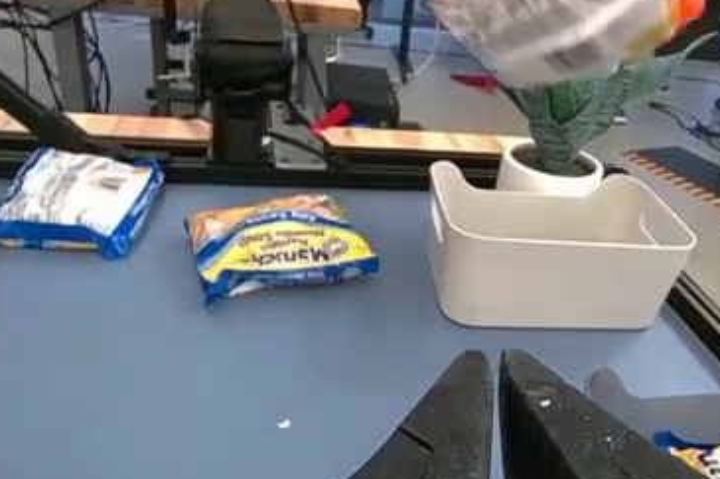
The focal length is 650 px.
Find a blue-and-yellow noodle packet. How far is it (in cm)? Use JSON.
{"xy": [281, 241], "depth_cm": 49.0}
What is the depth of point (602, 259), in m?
0.462
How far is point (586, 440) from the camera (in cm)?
7.4
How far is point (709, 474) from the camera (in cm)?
34.3
